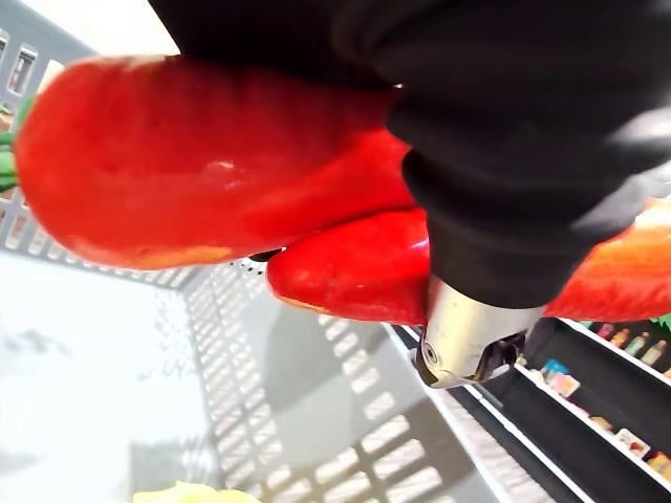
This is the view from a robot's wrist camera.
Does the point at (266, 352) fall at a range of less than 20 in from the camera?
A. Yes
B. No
A

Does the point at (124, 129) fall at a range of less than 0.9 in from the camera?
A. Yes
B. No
B

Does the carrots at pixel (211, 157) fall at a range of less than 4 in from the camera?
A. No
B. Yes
B

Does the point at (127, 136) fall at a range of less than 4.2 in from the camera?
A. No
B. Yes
B

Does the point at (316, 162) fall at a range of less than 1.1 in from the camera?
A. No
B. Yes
A

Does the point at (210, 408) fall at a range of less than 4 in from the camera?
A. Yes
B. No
B

